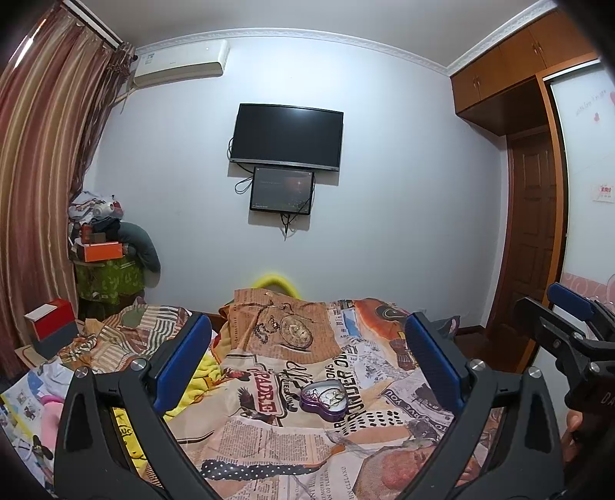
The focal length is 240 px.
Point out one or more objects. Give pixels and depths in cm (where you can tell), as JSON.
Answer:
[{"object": "wall-mounted TV", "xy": [287, 137], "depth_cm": 144.6}, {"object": "newspaper-print bedspread", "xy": [269, 434], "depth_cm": 31.6}, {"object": "wooden door", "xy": [532, 238]}, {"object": "purple heart-shaped tin", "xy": [324, 399], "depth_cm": 41.5}, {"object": "cluttered stand", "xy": [106, 269], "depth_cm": 107.0}, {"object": "brown pillow", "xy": [282, 327], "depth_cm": 76.7}]

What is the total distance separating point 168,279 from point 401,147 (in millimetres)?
2052

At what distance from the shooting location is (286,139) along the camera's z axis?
1448 millimetres

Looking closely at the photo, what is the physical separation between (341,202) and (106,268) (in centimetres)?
165.1

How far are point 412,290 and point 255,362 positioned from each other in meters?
1.502

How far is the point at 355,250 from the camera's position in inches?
65.45

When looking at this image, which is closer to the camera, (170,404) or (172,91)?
(170,404)

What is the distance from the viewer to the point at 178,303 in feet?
5.264

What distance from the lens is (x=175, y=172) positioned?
4.830 feet

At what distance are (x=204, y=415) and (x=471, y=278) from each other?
2253mm

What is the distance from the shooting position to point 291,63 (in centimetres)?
141.8

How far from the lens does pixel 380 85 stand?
1.496 m

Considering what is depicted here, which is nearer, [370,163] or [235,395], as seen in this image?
[235,395]

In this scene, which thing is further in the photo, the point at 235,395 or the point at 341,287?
the point at 341,287

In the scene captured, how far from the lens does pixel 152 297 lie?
157.7cm

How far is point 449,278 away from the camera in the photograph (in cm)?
177.4

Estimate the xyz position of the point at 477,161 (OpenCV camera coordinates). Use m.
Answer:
(1.550, -0.788, 1.649)

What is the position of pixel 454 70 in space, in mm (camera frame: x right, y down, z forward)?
(1343, -1633, 1390)
